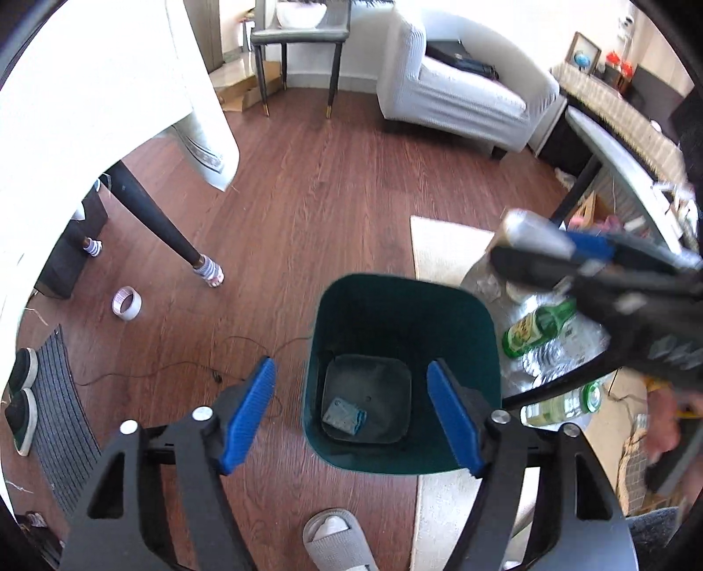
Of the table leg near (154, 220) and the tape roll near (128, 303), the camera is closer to the table leg.
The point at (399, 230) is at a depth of 73.6 centimeters.
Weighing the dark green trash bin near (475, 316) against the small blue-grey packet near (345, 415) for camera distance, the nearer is the dark green trash bin.
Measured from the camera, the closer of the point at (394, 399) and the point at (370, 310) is the point at (370, 310).
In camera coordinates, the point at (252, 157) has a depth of 85.3 centimeters.
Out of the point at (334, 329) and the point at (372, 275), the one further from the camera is the point at (334, 329).
